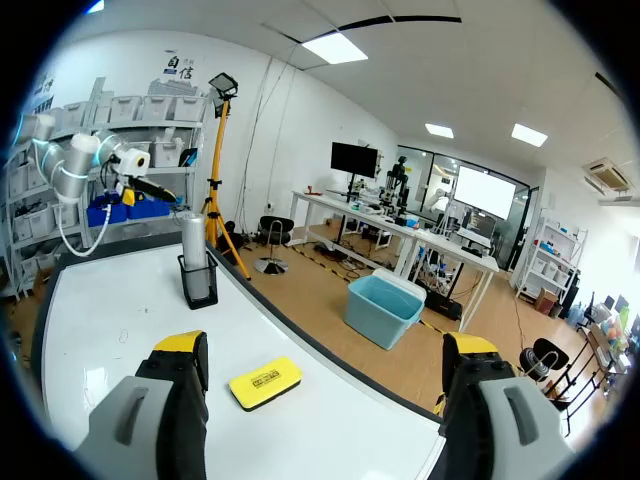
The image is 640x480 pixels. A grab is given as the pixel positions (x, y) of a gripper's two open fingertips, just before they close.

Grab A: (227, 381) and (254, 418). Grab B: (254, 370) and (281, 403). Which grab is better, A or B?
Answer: B

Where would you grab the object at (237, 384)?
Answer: [[247, 370], [275, 410]]

